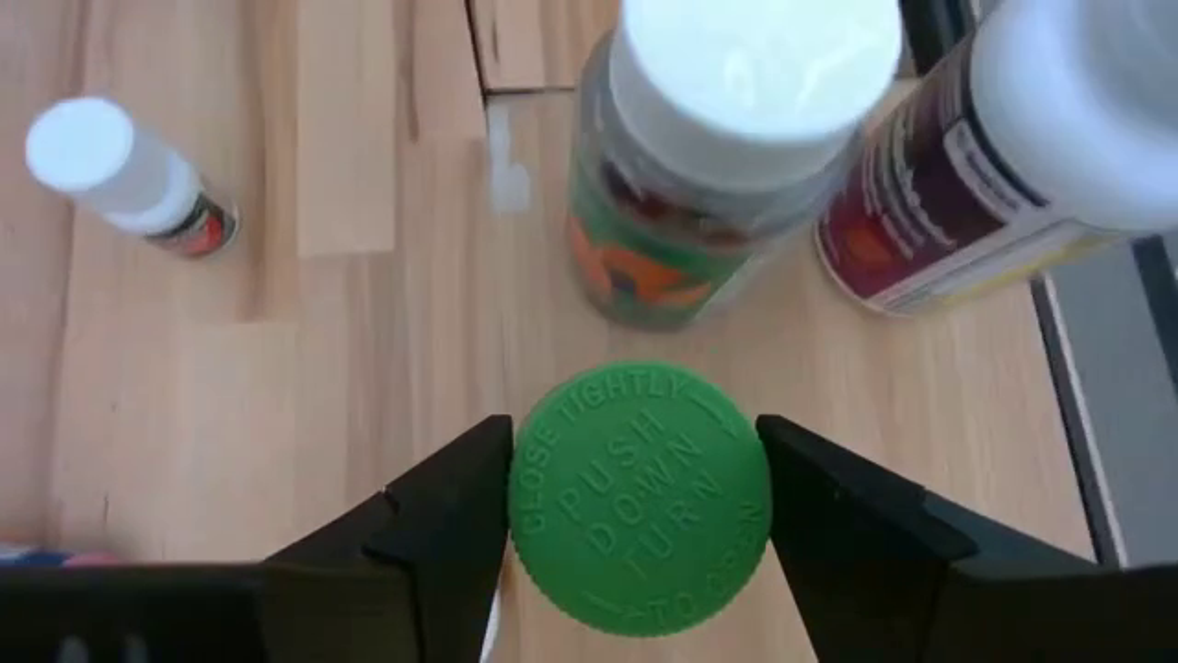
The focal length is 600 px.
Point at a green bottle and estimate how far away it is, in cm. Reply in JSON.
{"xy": [639, 500], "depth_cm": 9.3}
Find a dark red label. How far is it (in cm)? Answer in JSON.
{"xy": [1004, 159], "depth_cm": 12.7}
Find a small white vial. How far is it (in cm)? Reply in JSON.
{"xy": [131, 174], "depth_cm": 19.2}
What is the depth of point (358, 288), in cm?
25.0
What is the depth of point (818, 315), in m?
0.211
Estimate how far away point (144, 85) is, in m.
0.266
